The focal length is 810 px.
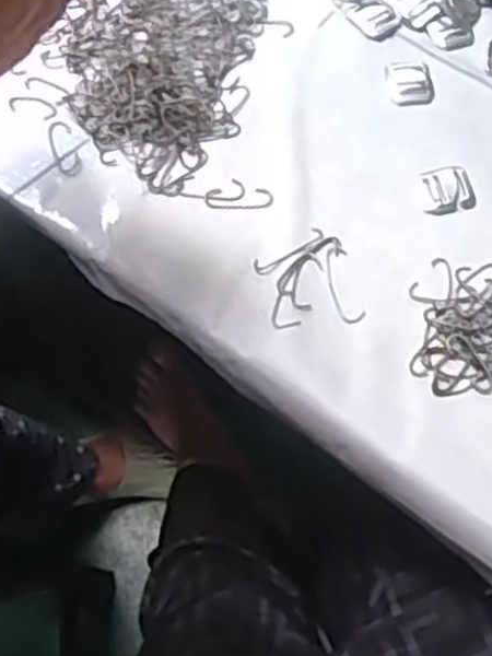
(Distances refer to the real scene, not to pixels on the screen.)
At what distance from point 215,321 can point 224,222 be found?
6.5cm

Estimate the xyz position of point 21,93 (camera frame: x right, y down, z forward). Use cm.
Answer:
(-15.0, -15.9, 55.0)

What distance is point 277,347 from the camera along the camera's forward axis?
0.472 m

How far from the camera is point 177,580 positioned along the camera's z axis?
73.6 centimetres

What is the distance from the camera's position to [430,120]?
0.522 metres

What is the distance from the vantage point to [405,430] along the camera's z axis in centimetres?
44.8

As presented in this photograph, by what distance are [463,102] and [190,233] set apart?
8.07 inches

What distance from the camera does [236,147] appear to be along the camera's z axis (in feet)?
1.720

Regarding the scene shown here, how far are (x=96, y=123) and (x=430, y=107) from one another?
0.729 feet

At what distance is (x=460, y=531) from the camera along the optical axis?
0.434m

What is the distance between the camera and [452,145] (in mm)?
513

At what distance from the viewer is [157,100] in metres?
0.523

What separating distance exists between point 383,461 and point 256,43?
11.85 inches

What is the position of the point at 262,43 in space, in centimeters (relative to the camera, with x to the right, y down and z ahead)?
(1.2, -20.3, 55.6)

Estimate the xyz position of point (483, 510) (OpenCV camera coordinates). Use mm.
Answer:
(126, 93, 433)

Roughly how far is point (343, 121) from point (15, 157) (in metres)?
0.216

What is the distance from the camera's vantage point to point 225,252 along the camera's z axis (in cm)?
49.5
